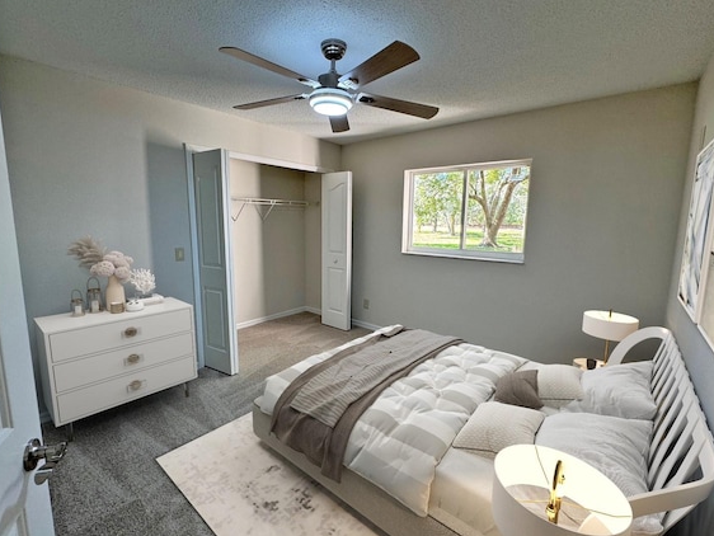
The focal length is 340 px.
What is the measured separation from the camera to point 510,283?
11.0 ft

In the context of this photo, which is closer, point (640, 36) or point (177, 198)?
point (640, 36)

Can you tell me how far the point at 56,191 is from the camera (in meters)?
2.36

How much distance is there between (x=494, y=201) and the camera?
139 inches

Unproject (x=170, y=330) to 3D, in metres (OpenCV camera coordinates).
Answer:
(-1.41, 0.47, 2.58)

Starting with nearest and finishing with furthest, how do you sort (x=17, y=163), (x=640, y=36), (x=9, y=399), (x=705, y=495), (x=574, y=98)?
(x=9, y=399) → (x=705, y=495) → (x=640, y=36) → (x=17, y=163) → (x=574, y=98)

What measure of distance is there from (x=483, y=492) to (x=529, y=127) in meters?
2.98

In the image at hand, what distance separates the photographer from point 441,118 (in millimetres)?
3337

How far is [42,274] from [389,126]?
322 cm

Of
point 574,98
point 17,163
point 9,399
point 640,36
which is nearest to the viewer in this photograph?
point 9,399

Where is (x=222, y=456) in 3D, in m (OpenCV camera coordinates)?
(-0.82, 1.15, 2.09)

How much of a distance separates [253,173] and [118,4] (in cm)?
273

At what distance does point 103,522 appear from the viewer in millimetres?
1619

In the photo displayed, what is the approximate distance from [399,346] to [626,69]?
2.37 m

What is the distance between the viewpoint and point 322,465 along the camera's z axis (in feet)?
5.58

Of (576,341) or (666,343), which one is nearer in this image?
(666,343)

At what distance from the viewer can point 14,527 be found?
67 centimetres

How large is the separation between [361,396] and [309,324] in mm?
2909

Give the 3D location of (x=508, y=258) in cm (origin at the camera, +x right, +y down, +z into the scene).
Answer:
(151, -10, 343)

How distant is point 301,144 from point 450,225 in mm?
1973

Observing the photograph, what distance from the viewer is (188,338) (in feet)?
8.81

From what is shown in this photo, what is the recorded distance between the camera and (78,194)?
2455mm

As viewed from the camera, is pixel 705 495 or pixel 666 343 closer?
pixel 705 495
